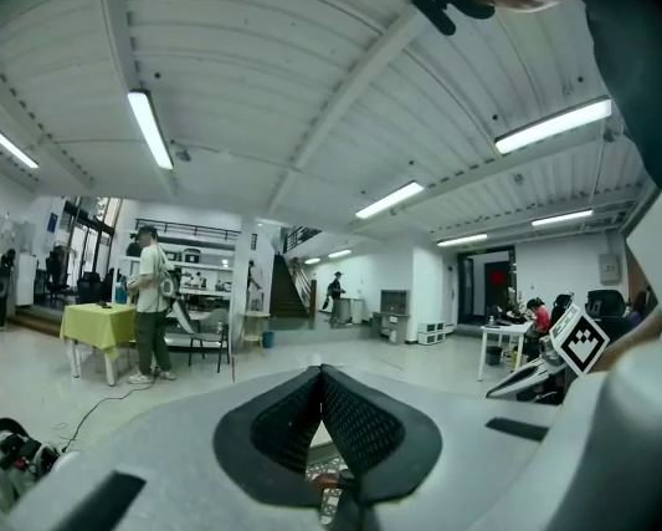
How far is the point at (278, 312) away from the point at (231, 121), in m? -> 4.844m
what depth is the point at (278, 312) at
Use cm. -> 537.1cm
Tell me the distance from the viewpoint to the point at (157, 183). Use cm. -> 243.0cm
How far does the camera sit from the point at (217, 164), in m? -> 2.326m
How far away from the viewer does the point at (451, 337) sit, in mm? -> 4729mm
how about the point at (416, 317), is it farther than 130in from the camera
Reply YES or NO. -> YES
